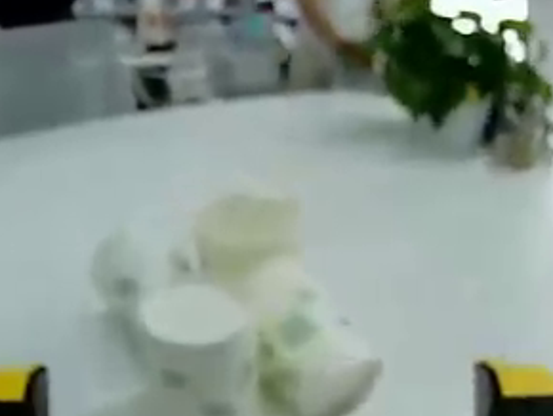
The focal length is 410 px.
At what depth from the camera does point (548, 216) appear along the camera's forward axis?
0.48m

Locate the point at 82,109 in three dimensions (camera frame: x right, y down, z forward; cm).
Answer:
(-47.1, -23.9, 89.4)

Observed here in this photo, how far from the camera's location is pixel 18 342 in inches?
9.78

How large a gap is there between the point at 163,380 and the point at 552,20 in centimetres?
584.6

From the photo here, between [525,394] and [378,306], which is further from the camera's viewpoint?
[378,306]

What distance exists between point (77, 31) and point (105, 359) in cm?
88.7

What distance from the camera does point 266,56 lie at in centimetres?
279.1

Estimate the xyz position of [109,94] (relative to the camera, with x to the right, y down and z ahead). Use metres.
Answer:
(-0.415, -0.283, 0.930)

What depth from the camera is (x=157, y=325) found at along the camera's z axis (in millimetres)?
171

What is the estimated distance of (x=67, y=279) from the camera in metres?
0.33

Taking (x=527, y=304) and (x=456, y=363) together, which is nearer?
(x=456, y=363)

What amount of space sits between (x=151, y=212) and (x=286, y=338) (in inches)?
11.81

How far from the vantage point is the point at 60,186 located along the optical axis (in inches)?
20.68

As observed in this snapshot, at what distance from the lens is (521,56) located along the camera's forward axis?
0.62 metres

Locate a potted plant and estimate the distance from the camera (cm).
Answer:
(454, 71), 63.1 cm

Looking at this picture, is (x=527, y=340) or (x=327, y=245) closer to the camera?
(x=527, y=340)

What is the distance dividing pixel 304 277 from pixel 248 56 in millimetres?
2728

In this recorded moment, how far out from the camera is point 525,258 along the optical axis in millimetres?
383
